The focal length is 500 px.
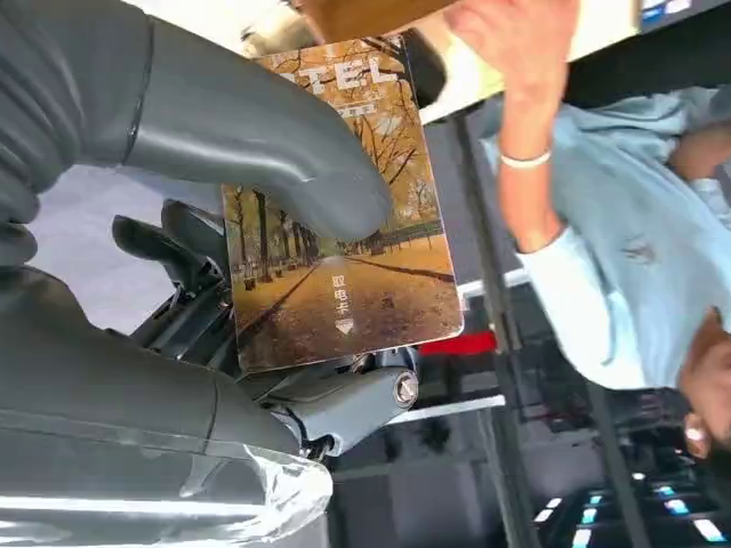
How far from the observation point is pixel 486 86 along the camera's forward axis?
22.05 inches

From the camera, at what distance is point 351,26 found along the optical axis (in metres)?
0.310

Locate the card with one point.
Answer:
(346, 299)

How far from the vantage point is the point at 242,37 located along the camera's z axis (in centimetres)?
44.6

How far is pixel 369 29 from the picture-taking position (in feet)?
1.001

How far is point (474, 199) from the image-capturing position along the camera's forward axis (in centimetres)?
146.3
